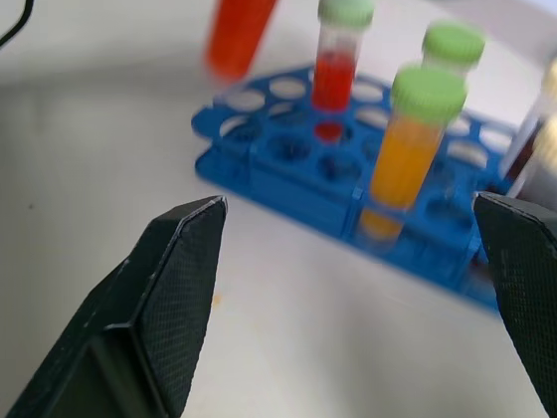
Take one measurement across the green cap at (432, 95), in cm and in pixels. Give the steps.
Actual size ≈ 3.4 cm
Endpoints: (393, 81), (462, 106)
Apparent size = √((462 - 393)² + (106 - 81)²) = 73 px
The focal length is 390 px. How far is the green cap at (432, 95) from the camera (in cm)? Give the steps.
Distance from the camera = focal length × actual size / apparent size = 390 × 3.4 / 73 = 18.2 cm
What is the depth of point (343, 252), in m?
0.257
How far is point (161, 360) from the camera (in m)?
0.063
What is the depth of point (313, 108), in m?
0.293
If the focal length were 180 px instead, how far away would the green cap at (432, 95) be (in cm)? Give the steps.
Distance from the camera = focal length × actual size / apparent size = 180 × 3.4 / 73 = 8.4 cm
